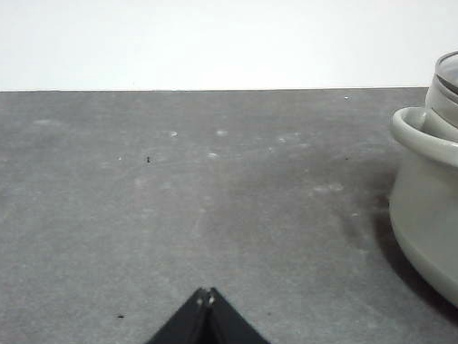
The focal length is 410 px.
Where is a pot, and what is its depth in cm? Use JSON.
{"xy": [444, 191], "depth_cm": 25.3}
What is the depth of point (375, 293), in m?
0.302
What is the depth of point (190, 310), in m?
0.112
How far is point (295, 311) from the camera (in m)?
0.287
